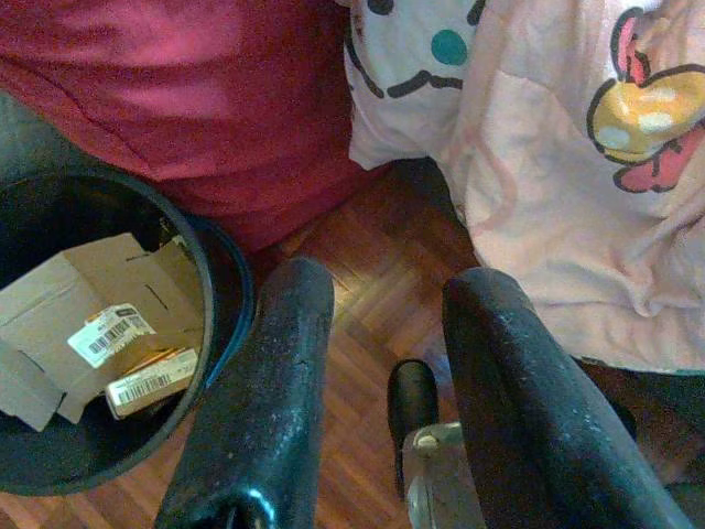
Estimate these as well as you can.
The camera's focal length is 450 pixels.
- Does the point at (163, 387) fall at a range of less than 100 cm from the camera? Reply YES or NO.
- YES.
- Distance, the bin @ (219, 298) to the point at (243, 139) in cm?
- About 15.1 cm.
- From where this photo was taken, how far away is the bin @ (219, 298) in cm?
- About 42.6 cm.
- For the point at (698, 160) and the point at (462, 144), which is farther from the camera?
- The point at (462, 144).
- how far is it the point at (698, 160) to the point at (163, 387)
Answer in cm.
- About 51.5 cm.
